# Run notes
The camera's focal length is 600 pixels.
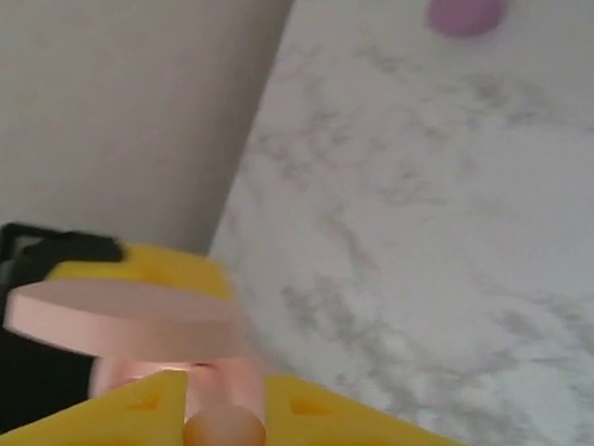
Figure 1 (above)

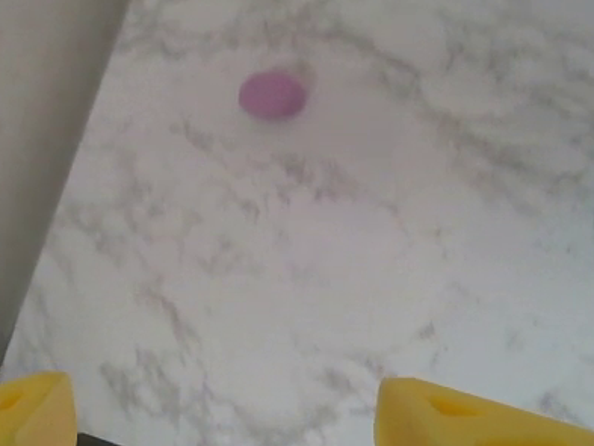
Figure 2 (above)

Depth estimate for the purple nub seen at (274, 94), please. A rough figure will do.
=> about 526 mm
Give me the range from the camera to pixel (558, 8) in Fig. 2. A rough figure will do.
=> about 441 mm
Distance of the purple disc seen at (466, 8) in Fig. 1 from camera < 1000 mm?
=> yes
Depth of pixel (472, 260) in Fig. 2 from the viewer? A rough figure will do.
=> about 441 mm
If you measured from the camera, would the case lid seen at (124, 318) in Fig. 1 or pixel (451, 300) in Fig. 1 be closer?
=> the case lid seen at (124, 318) in Fig. 1
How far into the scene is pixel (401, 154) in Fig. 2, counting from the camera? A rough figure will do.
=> about 483 mm
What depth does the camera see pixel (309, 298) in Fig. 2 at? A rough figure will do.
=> about 501 mm
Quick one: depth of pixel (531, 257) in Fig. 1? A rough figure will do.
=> about 441 mm
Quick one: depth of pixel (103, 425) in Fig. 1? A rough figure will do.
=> about 73 mm
